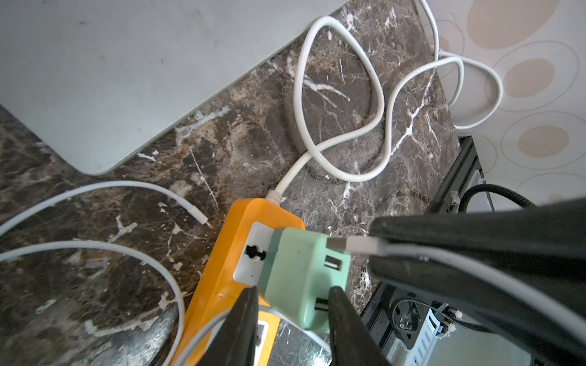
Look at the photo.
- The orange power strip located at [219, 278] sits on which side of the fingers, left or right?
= left
